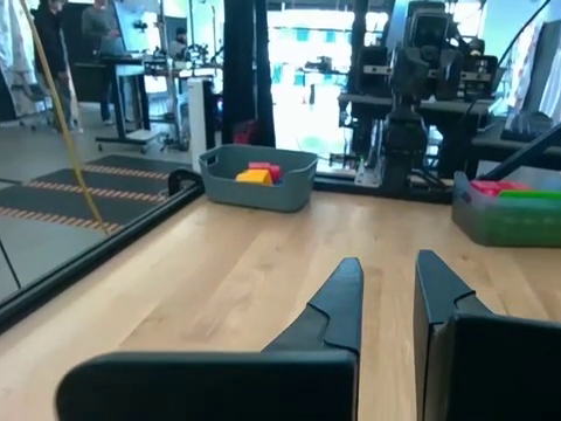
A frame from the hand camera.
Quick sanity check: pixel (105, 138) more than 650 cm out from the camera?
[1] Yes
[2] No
2
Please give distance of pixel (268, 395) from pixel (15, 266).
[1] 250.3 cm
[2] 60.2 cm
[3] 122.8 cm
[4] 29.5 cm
1
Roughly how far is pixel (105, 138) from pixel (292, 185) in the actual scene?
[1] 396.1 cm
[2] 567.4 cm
1
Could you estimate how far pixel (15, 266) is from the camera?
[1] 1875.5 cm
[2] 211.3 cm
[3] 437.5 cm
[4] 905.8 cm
2
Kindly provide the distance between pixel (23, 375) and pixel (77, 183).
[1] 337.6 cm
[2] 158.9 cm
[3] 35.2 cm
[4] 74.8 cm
1
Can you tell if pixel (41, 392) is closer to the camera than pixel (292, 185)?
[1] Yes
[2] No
1
